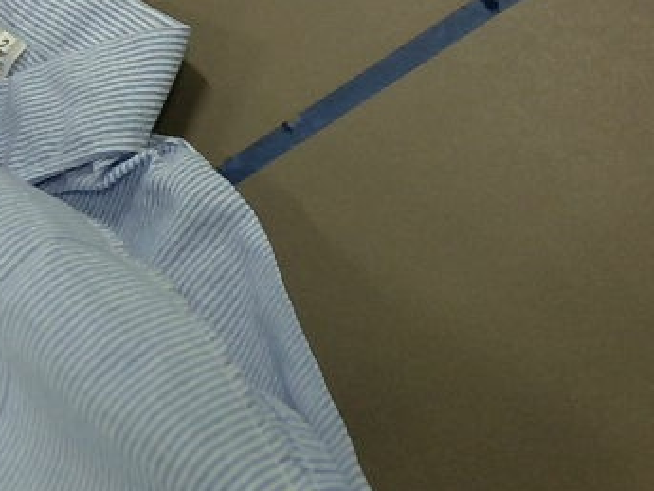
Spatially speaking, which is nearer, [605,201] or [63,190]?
[605,201]

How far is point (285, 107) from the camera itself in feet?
0.942

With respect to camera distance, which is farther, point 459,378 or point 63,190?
point 63,190

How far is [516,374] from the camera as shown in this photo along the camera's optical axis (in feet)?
0.758

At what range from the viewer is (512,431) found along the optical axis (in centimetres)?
22.6

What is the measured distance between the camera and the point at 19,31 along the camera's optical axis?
33.4cm

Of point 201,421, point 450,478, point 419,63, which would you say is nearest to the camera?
point 201,421

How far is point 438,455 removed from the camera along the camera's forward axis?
231 millimetres

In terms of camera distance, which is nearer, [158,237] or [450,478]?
[450,478]

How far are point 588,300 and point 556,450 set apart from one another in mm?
39

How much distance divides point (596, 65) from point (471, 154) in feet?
0.144

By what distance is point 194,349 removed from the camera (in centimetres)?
20.5

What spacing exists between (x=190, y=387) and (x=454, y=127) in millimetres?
117

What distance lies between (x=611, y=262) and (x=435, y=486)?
0.074 metres

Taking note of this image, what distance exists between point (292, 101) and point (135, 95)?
0.182 ft

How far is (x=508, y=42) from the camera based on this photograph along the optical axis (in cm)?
26.6

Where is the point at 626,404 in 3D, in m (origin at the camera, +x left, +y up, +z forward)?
(-0.073, -0.039, 0.218)

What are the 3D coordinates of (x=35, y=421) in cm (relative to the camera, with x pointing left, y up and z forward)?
(8.0, -4.9, 24.2)

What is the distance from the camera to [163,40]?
297 millimetres

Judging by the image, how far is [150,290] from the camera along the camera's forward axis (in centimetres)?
22.1

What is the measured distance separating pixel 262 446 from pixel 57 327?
65mm

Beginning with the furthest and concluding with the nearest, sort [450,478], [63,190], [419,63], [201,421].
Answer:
1. [63,190]
2. [419,63]
3. [450,478]
4. [201,421]

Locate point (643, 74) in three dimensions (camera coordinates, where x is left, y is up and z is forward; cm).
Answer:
(-8.9, 4.8, 24.7)
